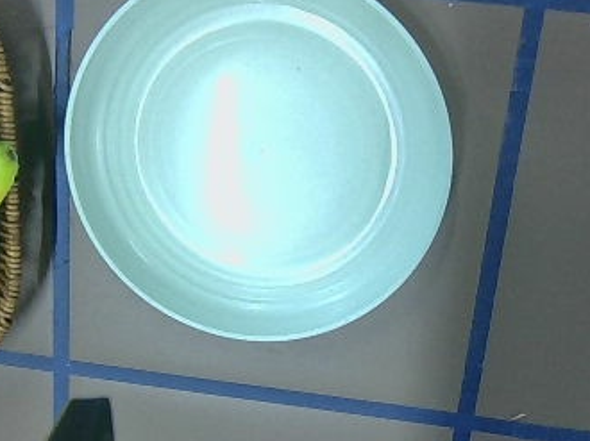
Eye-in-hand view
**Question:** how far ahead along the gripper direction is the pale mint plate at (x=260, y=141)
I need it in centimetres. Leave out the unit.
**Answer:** 28.4

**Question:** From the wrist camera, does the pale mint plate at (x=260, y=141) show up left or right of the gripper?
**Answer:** left

